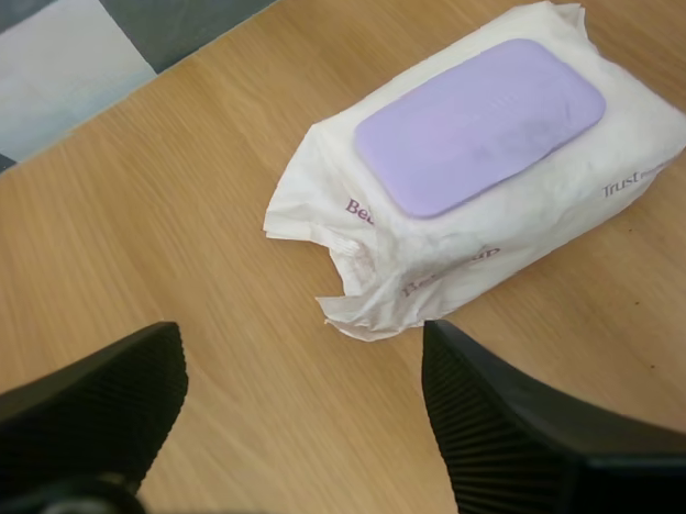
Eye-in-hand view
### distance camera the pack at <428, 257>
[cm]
18.9

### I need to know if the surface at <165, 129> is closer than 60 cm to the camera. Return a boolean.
True

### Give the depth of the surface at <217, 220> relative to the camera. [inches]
11.7

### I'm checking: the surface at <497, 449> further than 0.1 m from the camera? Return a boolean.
False

